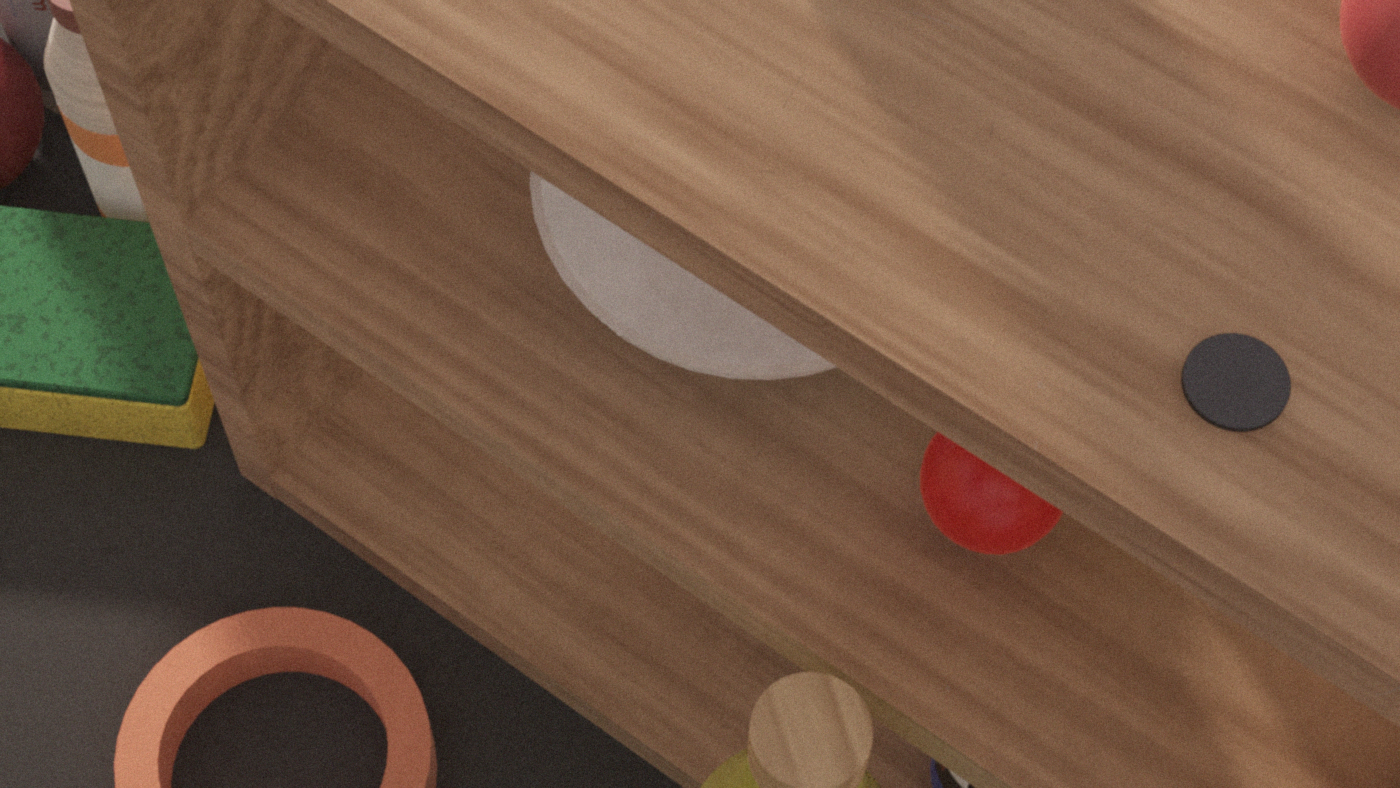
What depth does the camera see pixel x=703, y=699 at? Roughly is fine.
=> approx. 81 cm
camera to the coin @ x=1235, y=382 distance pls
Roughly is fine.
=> approx. 47 cm
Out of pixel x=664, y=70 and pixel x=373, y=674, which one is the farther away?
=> pixel x=373, y=674
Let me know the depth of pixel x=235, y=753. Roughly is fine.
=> approx. 81 cm
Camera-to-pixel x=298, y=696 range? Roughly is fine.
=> approx. 82 cm
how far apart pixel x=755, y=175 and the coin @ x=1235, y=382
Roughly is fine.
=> approx. 11 cm
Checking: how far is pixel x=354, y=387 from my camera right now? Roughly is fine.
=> approx. 86 cm
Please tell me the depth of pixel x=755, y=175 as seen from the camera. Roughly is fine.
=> approx. 50 cm
